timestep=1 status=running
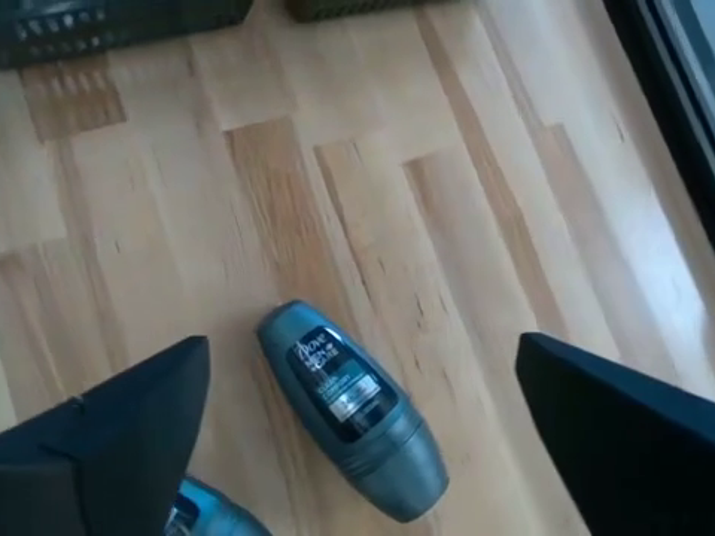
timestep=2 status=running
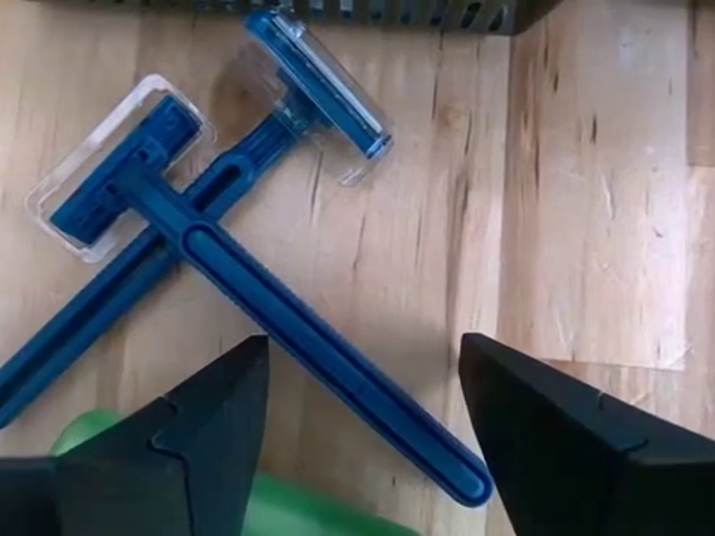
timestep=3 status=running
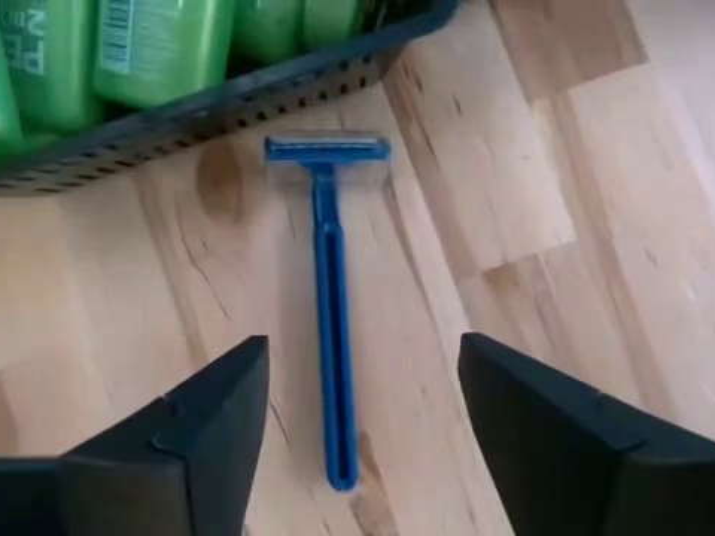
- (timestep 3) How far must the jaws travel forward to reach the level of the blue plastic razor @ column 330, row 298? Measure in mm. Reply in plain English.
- The axial distance from the jaws to the blue plastic razor @ column 330, row 298 is 49 millimeters.
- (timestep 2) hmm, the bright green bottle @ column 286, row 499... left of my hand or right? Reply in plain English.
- The side of the gripper that the bright green bottle @ column 286, row 499 is on is the left.
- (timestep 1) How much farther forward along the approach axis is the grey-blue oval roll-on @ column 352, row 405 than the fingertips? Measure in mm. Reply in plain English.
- The fingertips would come level with the grey-blue oval roll-on @ column 352, row 405 after a forward move of 76 millimeters.
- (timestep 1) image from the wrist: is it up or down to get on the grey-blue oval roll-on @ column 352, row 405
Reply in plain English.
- In the camera picture, the jaws need to travel toward the grey-blue oval roll-on @ column 352, row 405 by going down.
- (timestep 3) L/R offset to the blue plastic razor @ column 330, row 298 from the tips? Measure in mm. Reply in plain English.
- Measured left/right from the fingertips, the blue plastic razor @ column 330, row 298 sits 10 millimeters left.
